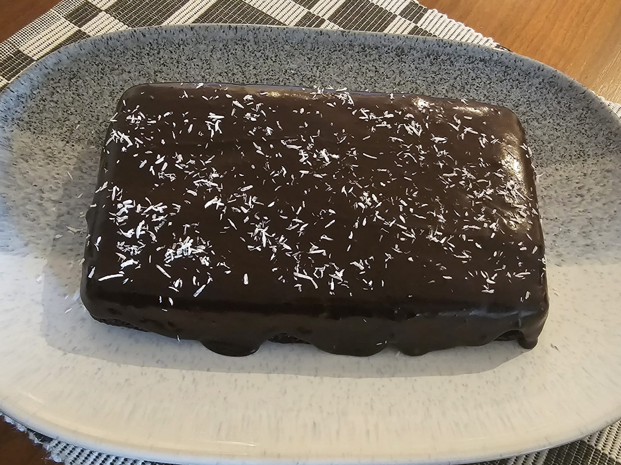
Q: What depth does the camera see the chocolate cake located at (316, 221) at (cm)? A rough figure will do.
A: About 40 centimeters
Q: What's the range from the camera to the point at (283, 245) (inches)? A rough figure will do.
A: About 15 inches
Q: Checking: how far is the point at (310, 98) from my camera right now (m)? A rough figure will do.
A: About 0.44 meters
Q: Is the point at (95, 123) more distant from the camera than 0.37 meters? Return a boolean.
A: True
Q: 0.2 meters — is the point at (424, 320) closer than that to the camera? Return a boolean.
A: False
